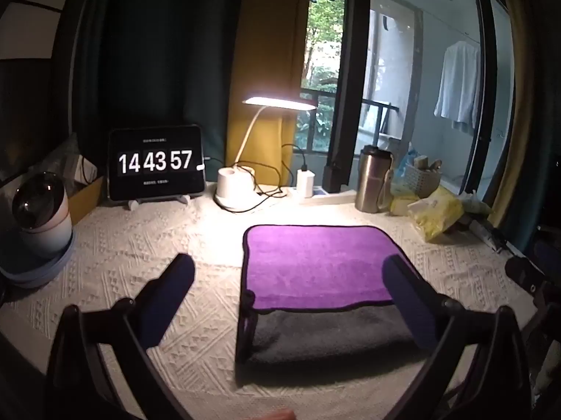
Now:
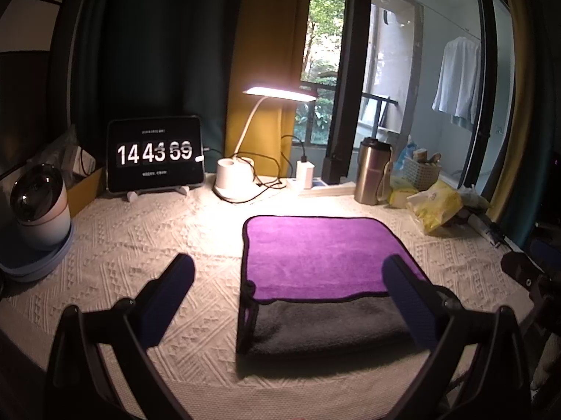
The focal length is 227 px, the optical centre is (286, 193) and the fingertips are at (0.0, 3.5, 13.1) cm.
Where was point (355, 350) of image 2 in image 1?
[354, 360]
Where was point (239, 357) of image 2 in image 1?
[238, 366]
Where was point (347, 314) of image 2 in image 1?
[346, 324]
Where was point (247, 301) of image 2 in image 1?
[246, 311]
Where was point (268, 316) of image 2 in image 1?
[267, 325]
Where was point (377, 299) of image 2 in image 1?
[377, 308]
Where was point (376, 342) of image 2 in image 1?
[375, 352]
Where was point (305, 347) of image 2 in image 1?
[303, 356]
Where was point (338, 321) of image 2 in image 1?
[337, 331]
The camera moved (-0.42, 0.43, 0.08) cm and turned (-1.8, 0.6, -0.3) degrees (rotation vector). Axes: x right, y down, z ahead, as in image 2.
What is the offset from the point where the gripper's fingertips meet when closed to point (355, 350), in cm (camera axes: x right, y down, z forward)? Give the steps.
In image 1: (354, 360)
Lens distortion: too large to triangulate
Depth by eye: about 19.3 cm
Right of the camera: about 7.5 cm
Down from the camera: about 17.0 cm
Offset = (right, down, depth) - fingertips = (7.5, 17.0, 19.3) - (0.0, 3.5, 13.1) = (7.5, 13.5, 6.2) cm
If I closed now, would that point be between the fingertips? no
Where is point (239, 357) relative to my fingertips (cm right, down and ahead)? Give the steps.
In image 1: (238, 366)
Lens distortion: too large to triangulate
Depth by eye: about 18.6 cm
Right of the camera: about -4.9 cm
Down from the camera: about 17.0 cm
Offset = (right, down, depth) - fingertips = (-4.9, 17.0, 18.6) - (0.0, 3.5, 13.1) = (-4.9, 13.5, 5.5) cm
If I closed now, would that point be between the fingertips? no
